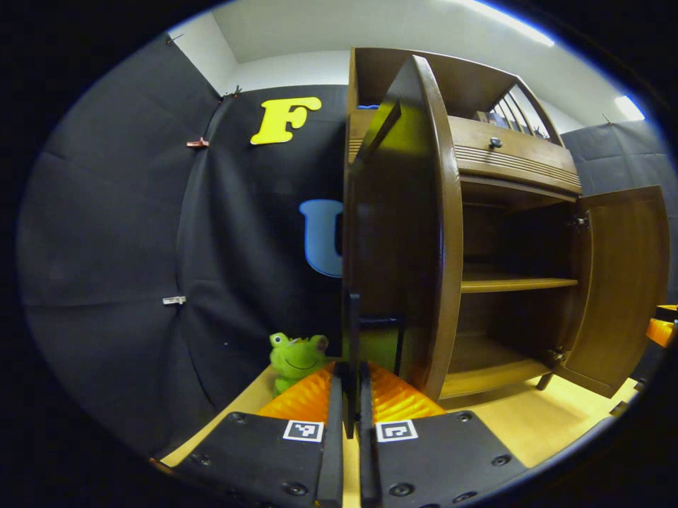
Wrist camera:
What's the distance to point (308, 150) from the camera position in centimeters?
Seen from the camera, point (308, 150) lies at a depth of 82.2 centimeters.
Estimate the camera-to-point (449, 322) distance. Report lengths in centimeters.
Relative to the camera, point (449, 322) sits at a depth of 10.2 centimeters.
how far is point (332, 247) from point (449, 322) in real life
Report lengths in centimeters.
The distance of point (449, 322) from point (332, 247) is about 73.7 centimeters.
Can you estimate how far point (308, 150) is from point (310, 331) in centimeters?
The vector from point (310, 331) to point (308, 150) has a length of 82.6 centimeters.
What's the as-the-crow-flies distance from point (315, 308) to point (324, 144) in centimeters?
Taking depth into account, point (315, 308) and point (324, 144) are 74.8 centimeters apart.
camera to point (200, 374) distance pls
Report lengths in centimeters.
In this image, the depth of point (200, 374) is roughly 71.5 centimeters.
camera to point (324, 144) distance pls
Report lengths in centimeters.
Point (324, 144) is at a depth of 82.7 centimeters.
